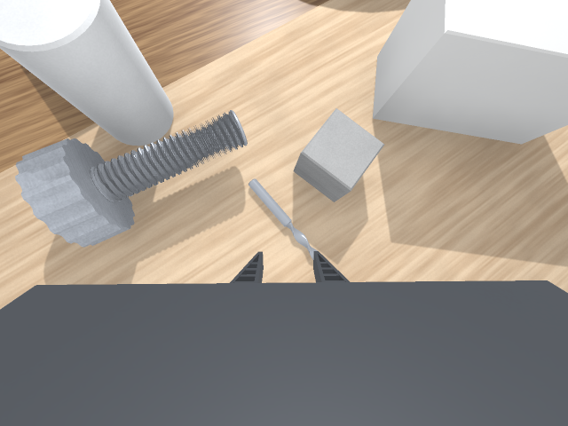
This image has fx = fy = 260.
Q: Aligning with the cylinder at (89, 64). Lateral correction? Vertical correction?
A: 7.2 centimeters to the left; 8.7 centimeters up
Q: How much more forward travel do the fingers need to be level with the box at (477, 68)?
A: roughly 1.8 centimeters
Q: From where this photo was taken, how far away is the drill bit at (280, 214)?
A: roughly 14.8 centimeters
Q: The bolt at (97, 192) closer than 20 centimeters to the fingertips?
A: yep
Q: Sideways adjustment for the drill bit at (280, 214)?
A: 0.4 centimeters to the left
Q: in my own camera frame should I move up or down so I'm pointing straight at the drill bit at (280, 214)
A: up
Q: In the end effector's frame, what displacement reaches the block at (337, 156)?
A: 2.5 centimeters to the right; 5.0 centimeters up; 1.6 centimeters forward
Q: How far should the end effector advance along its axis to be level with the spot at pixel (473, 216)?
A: roughly 3.8 centimeters
